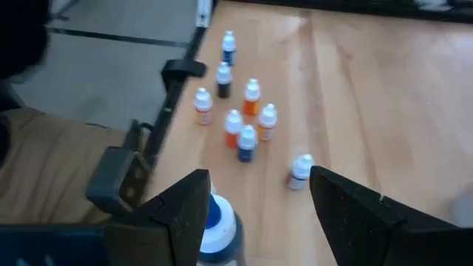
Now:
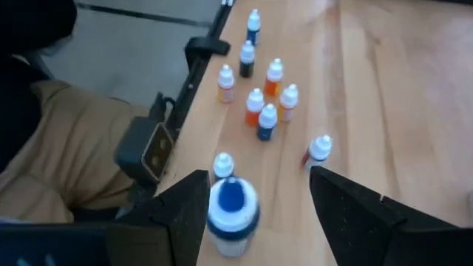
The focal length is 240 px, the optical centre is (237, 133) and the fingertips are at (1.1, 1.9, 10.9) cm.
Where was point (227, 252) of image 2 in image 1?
out of view
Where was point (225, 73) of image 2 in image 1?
[202, 95]
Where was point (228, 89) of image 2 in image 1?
[205, 112]
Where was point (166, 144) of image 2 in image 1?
[142, 173]
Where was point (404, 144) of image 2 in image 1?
[385, 155]
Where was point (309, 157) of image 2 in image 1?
[291, 177]
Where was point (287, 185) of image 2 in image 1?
[271, 206]
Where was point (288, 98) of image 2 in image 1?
[267, 117]
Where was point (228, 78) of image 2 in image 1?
[205, 101]
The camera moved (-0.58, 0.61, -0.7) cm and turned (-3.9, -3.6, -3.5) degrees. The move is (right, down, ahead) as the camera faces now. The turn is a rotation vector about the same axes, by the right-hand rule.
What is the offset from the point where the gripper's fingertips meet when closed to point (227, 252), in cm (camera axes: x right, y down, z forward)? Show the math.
Same point in image 1: out of view, so can't triangulate
Estimated depth ≈ 17.9 cm
Right of the camera = (x - centre x) × depth / focal length = (227 - 237) × 17.9 / 240 = -0.7 cm
Down from the camera = (y - centre y) × depth / focal length = (252 - 133) × 17.9 / 240 = 8.9 cm
From the fingertips = (right, down, depth) - fingertips = (-0.7, 8.9, 17.9) - (1.1, 1.9, 10.9) = (-1.8, 7.0, 7.0) cm
Is that point where the fingertips would close? no
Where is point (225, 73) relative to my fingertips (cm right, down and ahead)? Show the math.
Same point in image 1: (202, 95)
Lens distortion: small
Corrected for the turn = (202, 95) rotated by (3.9, 3.6, 3.5) degrees = (220, 77)
Parallax in x = 220 - 225 = -5 px, too small to triangulate
Estimated depth ≈ 26.0 cm
Right of the camera = (x - centre x) × depth / focal length = (225 - 237) × 26.0 / 240 = -1.3 cm
Down from the camera = (y - centre y) × depth / focal length = (73 - 133) × 26.0 / 240 = -6.5 cm
From the fingertips = (right, down, depth) - fingertips = (-1.3, -6.5, 26.0) - (1.1, 1.9, 10.9) = (-2.4, -8.4, 15.1) cm
Is that point where the fingertips would close? no
